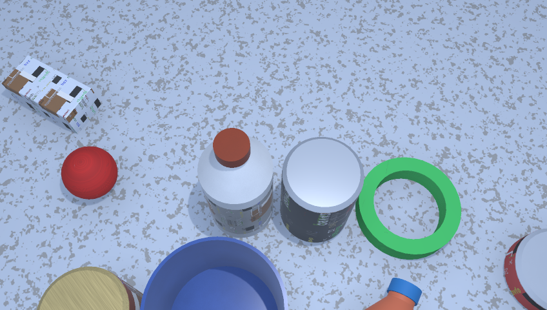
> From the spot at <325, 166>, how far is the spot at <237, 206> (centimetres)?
8.7 centimetres
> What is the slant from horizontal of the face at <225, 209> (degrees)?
90°
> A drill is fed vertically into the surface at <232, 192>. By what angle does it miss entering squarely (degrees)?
56°
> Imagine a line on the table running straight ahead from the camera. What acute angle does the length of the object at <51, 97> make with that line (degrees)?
61°
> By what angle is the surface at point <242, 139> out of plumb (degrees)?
90°
